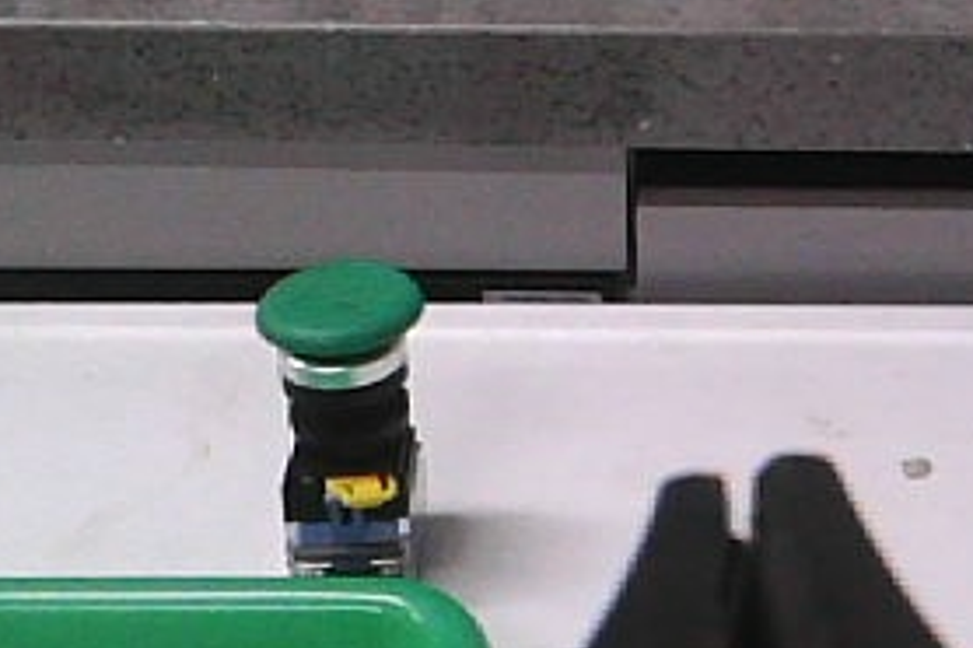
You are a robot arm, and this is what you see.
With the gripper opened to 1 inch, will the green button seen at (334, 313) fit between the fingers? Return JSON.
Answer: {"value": false}
